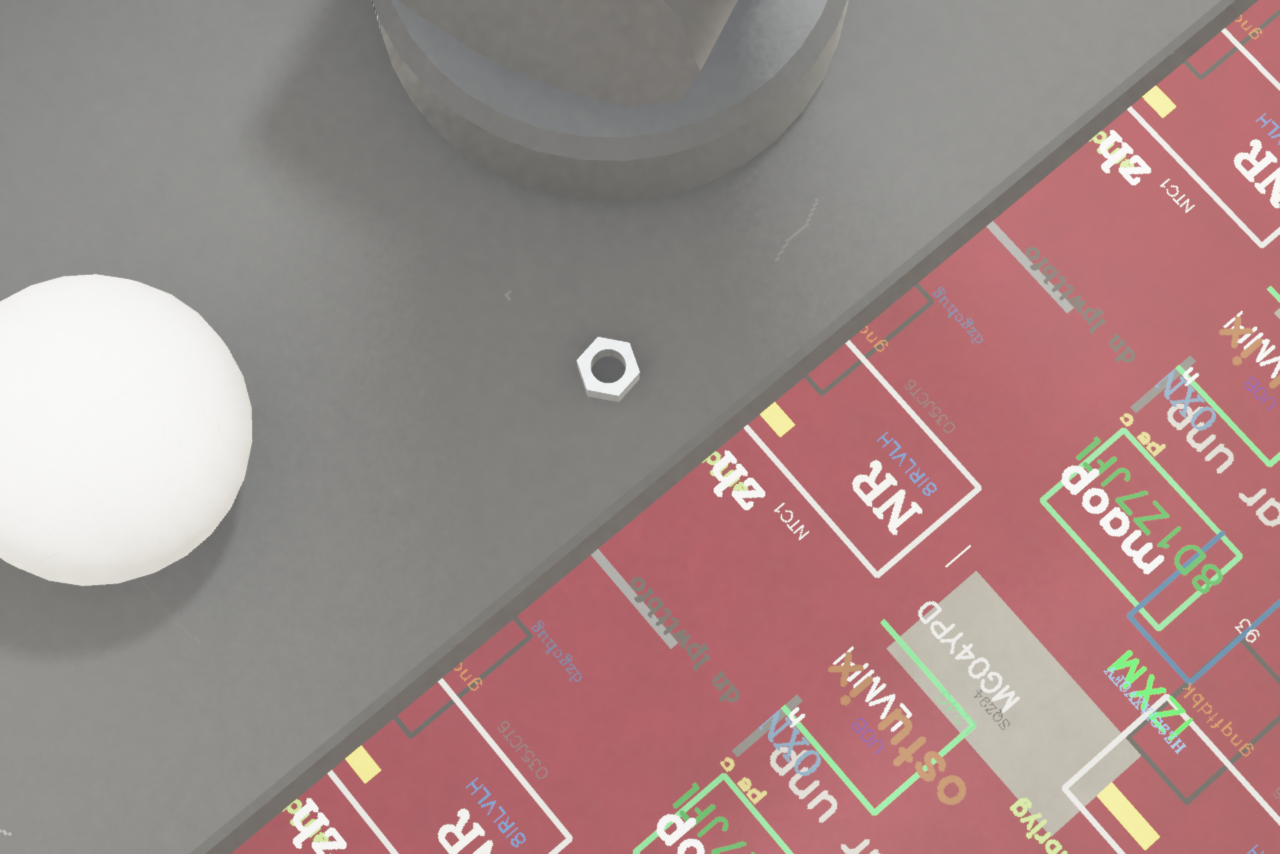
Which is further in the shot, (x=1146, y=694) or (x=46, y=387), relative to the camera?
(x=1146, y=694)

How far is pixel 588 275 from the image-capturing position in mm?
465

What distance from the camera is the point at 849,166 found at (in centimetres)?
47.1

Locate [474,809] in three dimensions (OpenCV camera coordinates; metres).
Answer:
(-0.113, 0.260, 1.330)

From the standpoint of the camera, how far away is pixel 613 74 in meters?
0.402

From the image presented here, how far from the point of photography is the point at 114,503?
1.293 feet

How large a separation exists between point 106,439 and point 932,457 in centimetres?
104.6

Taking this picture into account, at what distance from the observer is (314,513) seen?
0.451 m

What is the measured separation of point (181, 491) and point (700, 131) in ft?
0.455

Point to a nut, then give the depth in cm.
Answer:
(602, 351), 45.5 cm

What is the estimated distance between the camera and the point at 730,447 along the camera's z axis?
138.9cm

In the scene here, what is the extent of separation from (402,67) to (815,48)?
9.5 centimetres

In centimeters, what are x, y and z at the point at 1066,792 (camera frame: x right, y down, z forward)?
(29.1, 25.0, 133.5)

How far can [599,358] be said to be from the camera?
1.508 ft

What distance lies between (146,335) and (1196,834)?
3.562 feet

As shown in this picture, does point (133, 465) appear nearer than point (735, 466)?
Yes

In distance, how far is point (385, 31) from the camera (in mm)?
446
